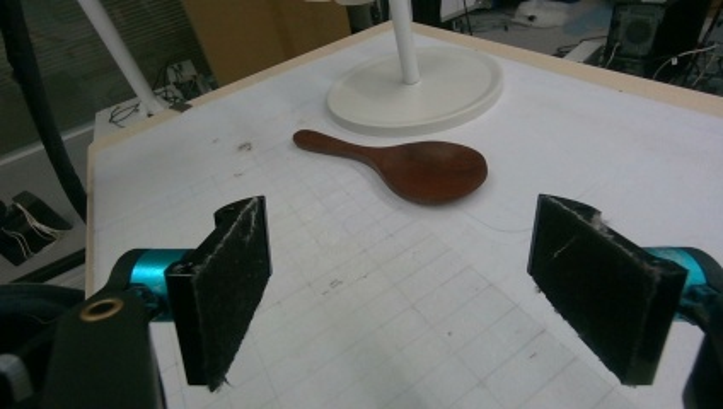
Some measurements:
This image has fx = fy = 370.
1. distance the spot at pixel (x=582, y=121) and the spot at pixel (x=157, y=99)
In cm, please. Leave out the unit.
231.5
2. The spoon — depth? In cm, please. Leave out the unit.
31.2
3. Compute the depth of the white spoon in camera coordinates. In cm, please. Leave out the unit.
not in this picture
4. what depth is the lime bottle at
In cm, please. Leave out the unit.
lime bottle not visible
